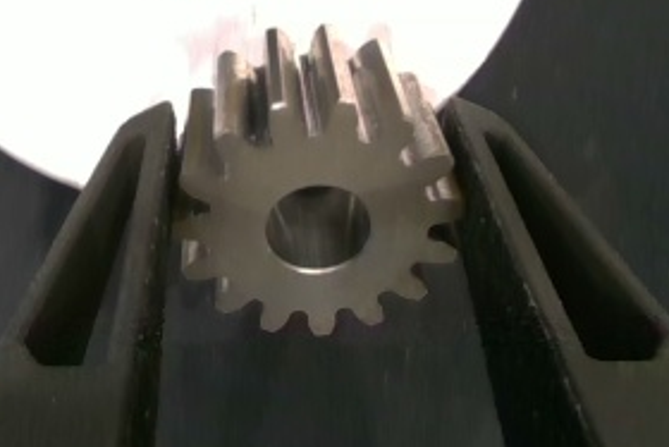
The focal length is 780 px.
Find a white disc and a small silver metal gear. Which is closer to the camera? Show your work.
White disc: pixel (46, 39), depth ≈ 15.6 cm
Small silver metal gear: pixel (316, 161), depth ≈ 10.4 cm
Compare the depths: 10.4 < 15.6
Closer to the camera: small silver metal gear
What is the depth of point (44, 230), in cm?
17.2
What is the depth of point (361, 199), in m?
0.106
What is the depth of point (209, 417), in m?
0.181
